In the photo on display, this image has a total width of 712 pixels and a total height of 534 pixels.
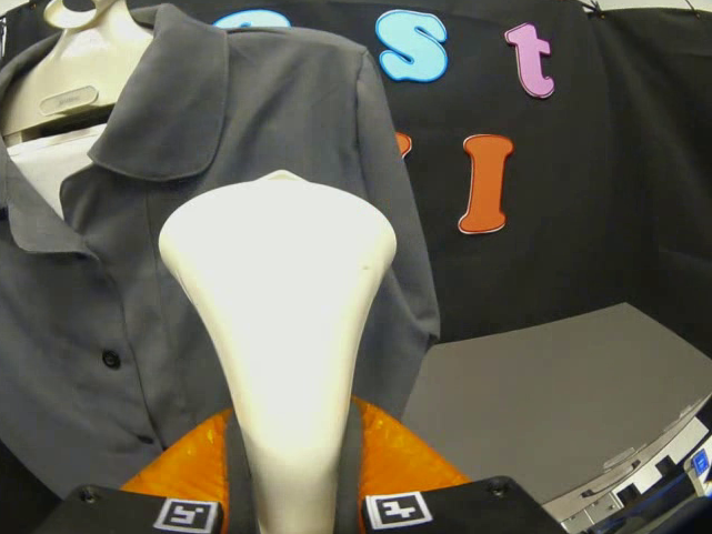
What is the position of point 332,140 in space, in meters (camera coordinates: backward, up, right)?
(-0.204, 0.088, -0.012)

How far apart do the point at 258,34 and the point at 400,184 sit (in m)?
0.148

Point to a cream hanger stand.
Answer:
[80,67]

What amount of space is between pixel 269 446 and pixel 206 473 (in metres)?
0.028

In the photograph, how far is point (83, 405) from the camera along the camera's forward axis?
7.05 inches

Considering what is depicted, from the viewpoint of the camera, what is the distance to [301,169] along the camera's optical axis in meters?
0.199

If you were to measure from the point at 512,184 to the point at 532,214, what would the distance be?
14.8cm

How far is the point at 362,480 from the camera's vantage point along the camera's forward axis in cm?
8.8

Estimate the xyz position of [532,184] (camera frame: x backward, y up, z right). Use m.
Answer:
(-1.033, 0.290, 0.586)

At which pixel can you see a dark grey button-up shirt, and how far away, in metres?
(73, 289), 0.165 metres

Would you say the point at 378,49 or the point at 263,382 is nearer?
the point at 263,382

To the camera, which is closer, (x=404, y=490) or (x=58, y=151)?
(x=404, y=490)

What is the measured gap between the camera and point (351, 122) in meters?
0.208

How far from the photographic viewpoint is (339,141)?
20.7 cm

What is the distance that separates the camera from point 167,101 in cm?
15.0

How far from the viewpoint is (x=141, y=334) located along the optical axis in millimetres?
183

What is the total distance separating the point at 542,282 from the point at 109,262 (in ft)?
4.362

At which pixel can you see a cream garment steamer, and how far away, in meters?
(287, 310), 0.112 meters

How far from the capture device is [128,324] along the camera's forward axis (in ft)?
0.594
